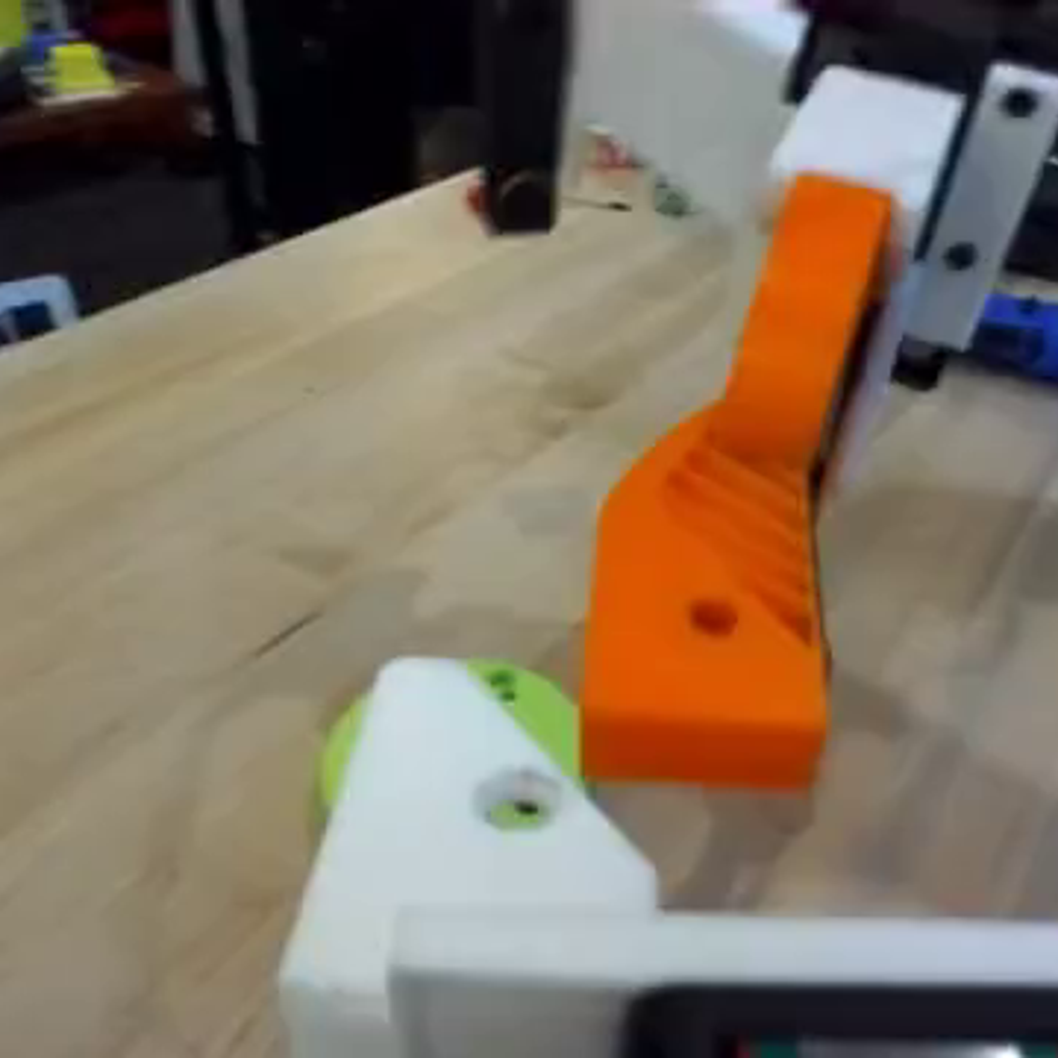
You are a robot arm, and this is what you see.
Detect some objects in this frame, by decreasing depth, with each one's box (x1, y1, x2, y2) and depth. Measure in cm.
1. yellow plastic object: [50, 41, 115, 97]; 145.0 cm
2. lime green round object: [317, 658, 582, 811]; 37.4 cm

